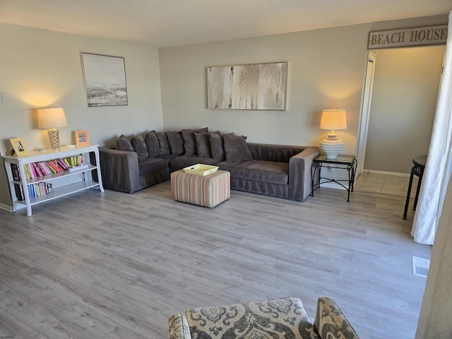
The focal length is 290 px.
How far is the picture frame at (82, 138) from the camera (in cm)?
480.9
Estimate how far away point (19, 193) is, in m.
4.11
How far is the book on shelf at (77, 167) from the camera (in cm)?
468.4
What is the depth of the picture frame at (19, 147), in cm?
405.1
